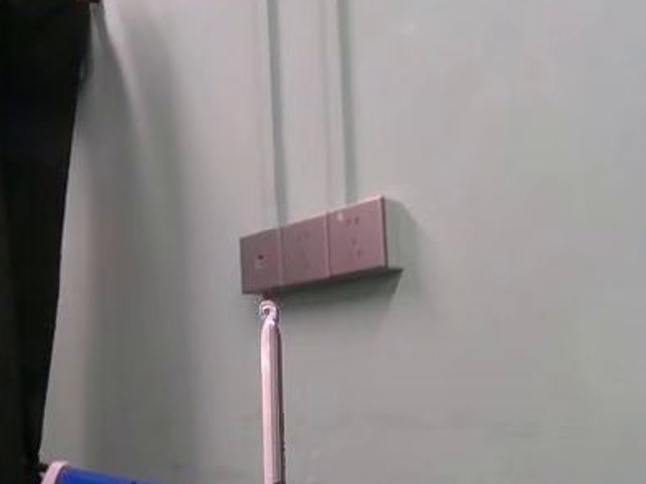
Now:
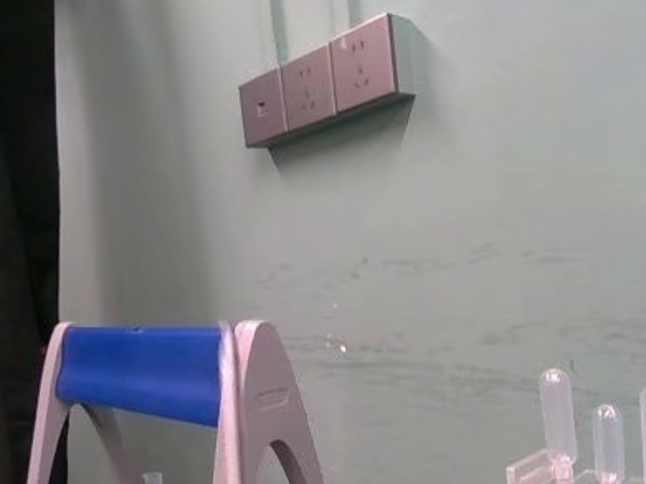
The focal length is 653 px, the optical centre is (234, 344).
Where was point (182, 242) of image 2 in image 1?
[172, 370]
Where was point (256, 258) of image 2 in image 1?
[244, 396]
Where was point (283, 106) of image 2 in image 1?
[280, 262]
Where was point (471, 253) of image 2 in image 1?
[449, 419]
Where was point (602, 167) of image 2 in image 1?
[569, 358]
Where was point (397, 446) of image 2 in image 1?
out of view
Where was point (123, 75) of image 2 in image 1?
[130, 208]
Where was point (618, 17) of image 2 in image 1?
[583, 230]
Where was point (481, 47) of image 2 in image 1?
[463, 236]
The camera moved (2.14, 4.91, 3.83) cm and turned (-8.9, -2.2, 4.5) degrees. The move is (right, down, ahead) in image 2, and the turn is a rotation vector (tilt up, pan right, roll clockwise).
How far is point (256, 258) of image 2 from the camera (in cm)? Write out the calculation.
Match in image 1: (244, 396)
Lens distortion: small
With the camera's turn undone = (244, 396) rotated by (8.9, 2.2, -4.5) degrees = (269, 293)
Disparity in y = 293 − 258 = 35 px
Pixels from centre = 293 − 344 = -51 px
Depth = (focal length × move down − pixels from centre × move ahead) / disparity = (653 × 4.91 − (-51) × 3.83) / 35 = (3206.23 − (-195.33)) / 35 = 3401.56 / 35 = 97.2 cm
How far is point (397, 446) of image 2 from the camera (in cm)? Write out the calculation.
Match in image 1: out of view, so can't triangulate
Depth by eye ≈ 82.0 cm
